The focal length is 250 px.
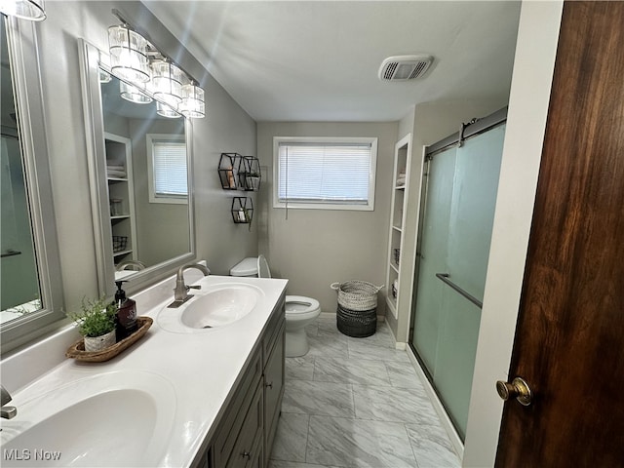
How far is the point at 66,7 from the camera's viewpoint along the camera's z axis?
0.77 m

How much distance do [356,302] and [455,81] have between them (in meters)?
2.02

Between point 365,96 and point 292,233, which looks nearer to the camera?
point 365,96

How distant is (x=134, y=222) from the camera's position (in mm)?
1073

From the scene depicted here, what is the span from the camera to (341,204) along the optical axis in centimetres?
280

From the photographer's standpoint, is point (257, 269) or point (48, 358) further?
point (257, 269)

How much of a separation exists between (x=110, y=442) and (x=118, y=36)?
1.26m

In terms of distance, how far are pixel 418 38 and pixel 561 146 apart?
1.04 meters

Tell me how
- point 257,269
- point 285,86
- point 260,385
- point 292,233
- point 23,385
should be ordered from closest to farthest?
point 23,385, point 260,385, point 285,86, point 257,269, point 292,233

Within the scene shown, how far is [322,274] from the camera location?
114 inches

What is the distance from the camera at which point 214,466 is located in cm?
63

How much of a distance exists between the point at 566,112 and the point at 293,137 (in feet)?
7.92

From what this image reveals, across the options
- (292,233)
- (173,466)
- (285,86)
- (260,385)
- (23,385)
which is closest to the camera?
(173,466)

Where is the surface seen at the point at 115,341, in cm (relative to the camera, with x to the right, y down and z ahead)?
(-65, 36, 82)

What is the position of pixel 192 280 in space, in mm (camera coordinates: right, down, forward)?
(-724, 281, 1487)

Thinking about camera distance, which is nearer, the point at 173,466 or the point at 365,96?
the point at 173,466

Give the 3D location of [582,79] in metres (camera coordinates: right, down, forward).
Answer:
(0.57, -0.33, 0.52)

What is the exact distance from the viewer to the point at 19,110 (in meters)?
0.65

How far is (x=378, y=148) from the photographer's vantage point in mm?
2650

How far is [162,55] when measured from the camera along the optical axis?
1062 mm

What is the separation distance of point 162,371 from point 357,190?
96.0 inches

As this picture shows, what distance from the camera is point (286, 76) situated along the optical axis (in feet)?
5.47

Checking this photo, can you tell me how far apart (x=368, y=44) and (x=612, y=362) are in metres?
1.53
